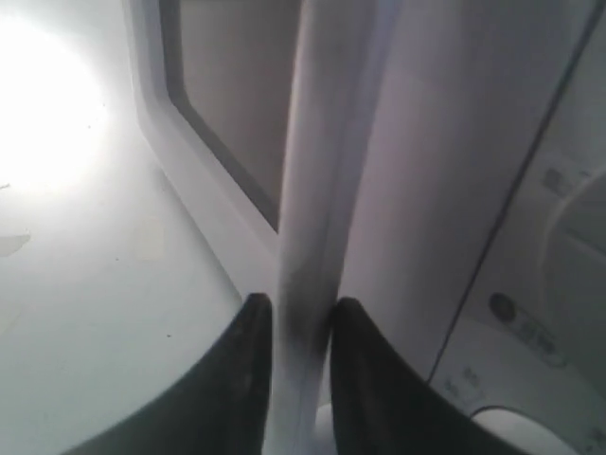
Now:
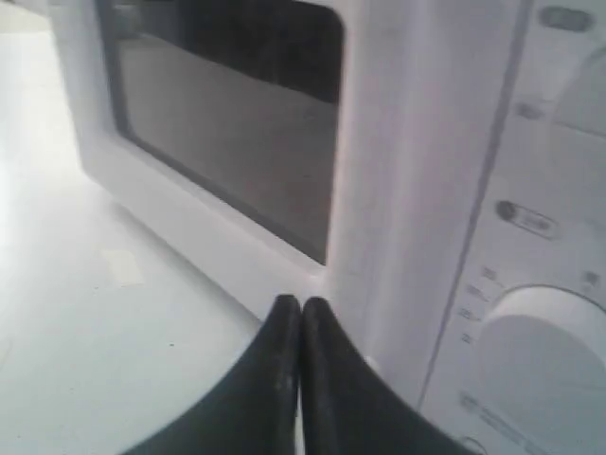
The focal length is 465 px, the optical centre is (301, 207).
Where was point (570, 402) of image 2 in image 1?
out of view
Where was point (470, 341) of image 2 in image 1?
out of view
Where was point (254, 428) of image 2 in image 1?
on the gripper
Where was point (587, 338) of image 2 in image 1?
out of view
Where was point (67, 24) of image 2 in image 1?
out of view
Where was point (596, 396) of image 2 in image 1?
out of view
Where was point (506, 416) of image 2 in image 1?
out of view
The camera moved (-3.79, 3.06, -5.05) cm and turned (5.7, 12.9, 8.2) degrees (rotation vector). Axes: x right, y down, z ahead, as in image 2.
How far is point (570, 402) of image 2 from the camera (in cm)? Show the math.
Same point in image 1: out of view, so can't triangulate
Depth ~ 13.2 cm
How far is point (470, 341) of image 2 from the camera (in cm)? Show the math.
Same point in image 1: out of view, so can't triangulate
Depth ~ 16.0 cm
